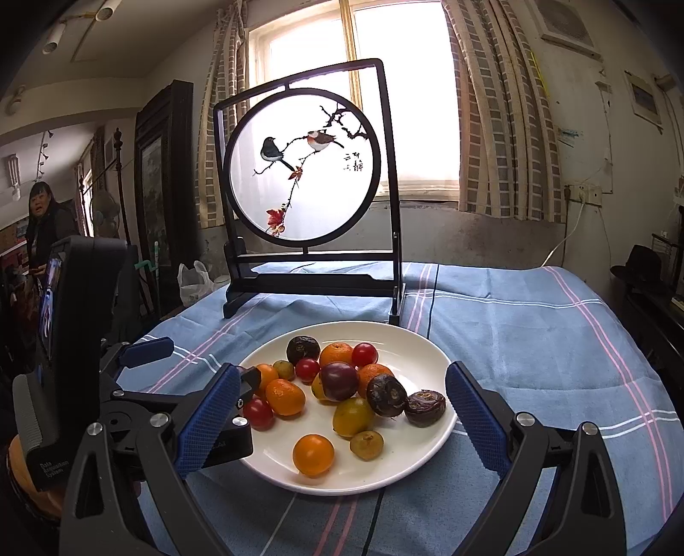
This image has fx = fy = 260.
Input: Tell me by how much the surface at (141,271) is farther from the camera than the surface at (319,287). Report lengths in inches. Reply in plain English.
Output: Roughly 42.5 inches.
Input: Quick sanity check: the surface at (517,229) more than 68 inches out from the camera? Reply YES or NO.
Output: NO
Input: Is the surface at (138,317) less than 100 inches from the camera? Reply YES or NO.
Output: YES
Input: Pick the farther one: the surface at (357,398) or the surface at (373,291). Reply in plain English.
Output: The surface at (373,291) is deeper.
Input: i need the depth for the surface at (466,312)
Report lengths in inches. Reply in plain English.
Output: 16.8 inches.
